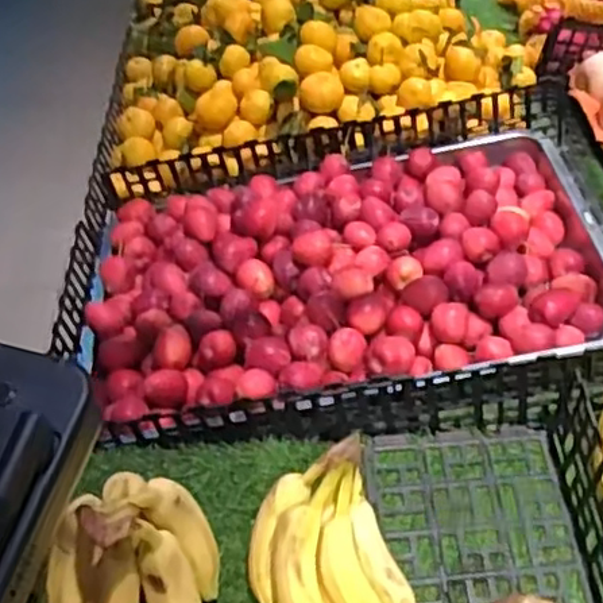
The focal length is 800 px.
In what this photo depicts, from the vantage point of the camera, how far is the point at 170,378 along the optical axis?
33.37 inches

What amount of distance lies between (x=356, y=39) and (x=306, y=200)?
0.992 ft

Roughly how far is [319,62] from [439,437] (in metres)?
0.56

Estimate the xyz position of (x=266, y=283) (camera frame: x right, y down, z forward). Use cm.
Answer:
(-4.0, -2.0, 92.1)

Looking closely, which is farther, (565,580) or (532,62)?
(532,62)

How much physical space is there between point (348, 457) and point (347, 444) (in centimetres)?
1.1

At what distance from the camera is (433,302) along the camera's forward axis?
83.6cm

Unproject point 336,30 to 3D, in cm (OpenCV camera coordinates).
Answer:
(5.0, -38.6, 111.9)

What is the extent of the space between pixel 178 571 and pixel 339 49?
771 mm

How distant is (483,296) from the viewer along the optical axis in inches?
32.78

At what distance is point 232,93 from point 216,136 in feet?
0.21

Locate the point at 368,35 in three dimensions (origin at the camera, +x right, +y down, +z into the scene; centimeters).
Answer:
(10.0, -39.3, 116.2)

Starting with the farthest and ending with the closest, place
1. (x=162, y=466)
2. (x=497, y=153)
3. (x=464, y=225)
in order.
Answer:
(x=497, y=153) → (x=464, y=225) → (x=162, y=466)

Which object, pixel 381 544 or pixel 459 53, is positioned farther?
pixel 459 53

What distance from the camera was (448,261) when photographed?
0.87m

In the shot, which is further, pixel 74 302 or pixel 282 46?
pixel 282 46

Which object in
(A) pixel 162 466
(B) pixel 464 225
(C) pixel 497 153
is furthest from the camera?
(C) pixel 497 153

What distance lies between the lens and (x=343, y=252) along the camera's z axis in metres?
0.92

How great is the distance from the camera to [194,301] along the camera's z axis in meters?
0.92

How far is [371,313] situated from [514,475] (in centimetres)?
21.6

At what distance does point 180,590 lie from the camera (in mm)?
642

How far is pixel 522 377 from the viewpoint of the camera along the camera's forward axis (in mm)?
756

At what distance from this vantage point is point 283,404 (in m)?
0.77
